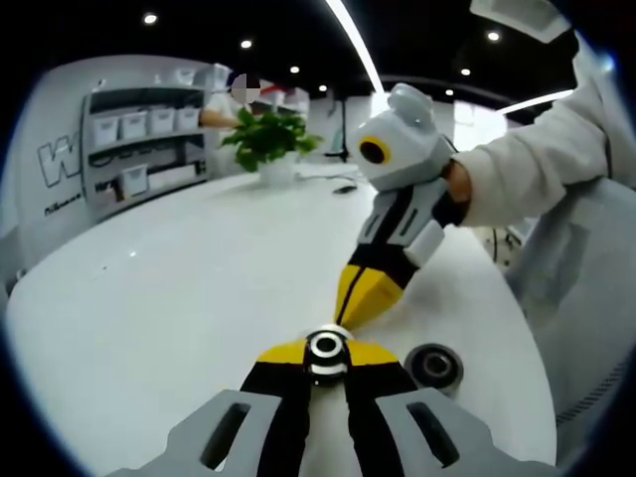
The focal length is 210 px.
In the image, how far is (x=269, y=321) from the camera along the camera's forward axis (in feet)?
0.54

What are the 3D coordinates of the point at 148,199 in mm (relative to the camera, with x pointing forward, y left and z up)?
(1768, 2008, 511)

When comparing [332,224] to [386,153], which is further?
[332,224]

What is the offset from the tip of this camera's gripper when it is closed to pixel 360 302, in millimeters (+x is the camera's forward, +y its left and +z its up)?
(22, -21, 19)

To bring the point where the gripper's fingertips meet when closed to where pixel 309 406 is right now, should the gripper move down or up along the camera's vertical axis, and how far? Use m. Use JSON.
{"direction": "down", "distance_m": 0.038}

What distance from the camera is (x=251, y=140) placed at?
635 millimetres

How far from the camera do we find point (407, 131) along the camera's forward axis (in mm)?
127

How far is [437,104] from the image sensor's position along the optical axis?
3741mm

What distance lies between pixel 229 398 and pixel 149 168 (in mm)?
2867

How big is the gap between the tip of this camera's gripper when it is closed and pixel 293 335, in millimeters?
48

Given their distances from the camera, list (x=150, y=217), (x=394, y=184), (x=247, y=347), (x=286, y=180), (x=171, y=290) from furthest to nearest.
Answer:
(x=286, y=180), (x=150, y=217), (x=171, y=290), (x=394, y=184), (x=247, y=347)

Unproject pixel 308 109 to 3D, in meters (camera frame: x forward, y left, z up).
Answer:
(4.515, 0.378, 3.346)

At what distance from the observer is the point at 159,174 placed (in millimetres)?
1693

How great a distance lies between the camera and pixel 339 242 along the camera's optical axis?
0.30 m

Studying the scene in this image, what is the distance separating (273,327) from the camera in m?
0.16

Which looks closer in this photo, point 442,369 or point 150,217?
point 442,369

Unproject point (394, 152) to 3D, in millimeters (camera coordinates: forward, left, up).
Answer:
(139, -52, 67)

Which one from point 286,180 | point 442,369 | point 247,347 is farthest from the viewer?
point 286,180

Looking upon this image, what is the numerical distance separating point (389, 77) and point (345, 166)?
12.599 ft

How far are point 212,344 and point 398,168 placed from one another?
20.0 centimetres

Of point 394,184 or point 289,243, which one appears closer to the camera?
point 394,184

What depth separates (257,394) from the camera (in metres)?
0.06

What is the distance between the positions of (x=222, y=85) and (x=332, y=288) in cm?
297.1

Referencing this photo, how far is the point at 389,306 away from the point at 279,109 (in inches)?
159.61

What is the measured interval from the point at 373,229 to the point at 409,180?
5.1 centimetres

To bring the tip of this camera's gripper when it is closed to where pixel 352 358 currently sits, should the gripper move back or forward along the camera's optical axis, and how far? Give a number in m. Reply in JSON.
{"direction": "back", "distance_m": 0.027}

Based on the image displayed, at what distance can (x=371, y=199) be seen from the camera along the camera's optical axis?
557mm
